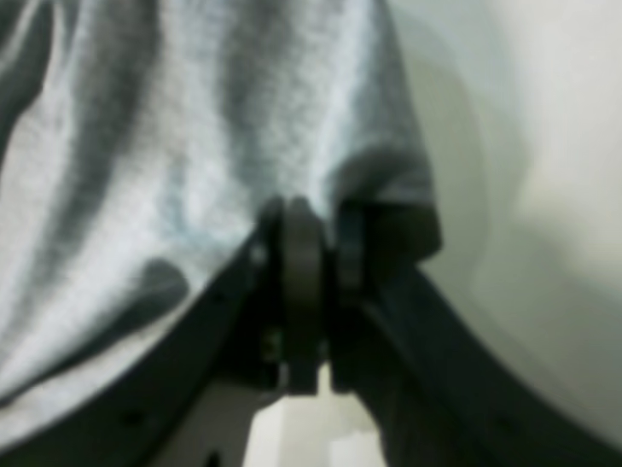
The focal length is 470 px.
- the surface at (x=475, y=121) to the surface at (x=288, y=300) dist (cm): 5.9
- nearest to cam (the surface at (x=265, y=7)|the surface at (x=288, y=300)): surface at (x=288, y=300)
- the surface at (x=451, y=30) depth from viewpoint (cm): 11.1
- distance camera to the surface at (x=475, y=121) (cm): 10.7
- the surface at (x=451, y=30) to the surface at (x=521, y=214) dist (cm): 4.6
